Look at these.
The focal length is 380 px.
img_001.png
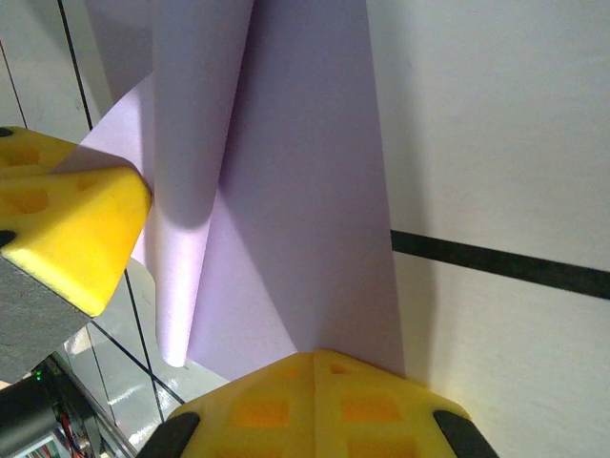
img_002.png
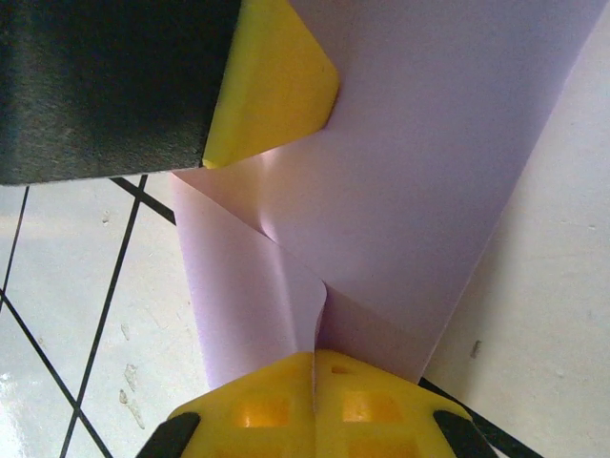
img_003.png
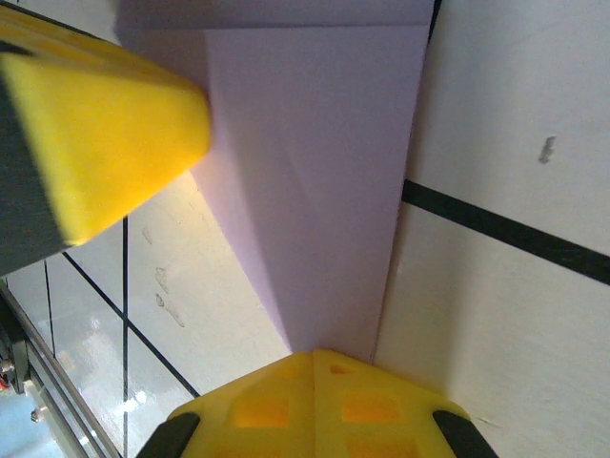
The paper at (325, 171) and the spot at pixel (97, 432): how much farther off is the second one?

By about 15.3 cm.

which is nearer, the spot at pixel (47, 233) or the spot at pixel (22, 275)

It looks like the spot at pixel (47, 233) is nearer.

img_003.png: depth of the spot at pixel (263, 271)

10.0 cm or so.

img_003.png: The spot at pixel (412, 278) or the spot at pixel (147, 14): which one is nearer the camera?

The spot at pixel (412, 278), by the look of it.

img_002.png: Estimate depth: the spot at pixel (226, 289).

Close to 11.5 cm.

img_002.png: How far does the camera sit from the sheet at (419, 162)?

The sheet at (419, 162) sits about 8.3 cm away.

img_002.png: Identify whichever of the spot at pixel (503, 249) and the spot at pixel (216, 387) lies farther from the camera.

My answer is the spot at pixel (216, 387).

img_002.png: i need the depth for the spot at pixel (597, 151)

Its depth is about 6.6 cm.

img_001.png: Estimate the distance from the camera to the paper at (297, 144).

Approximately 7.7 cm.

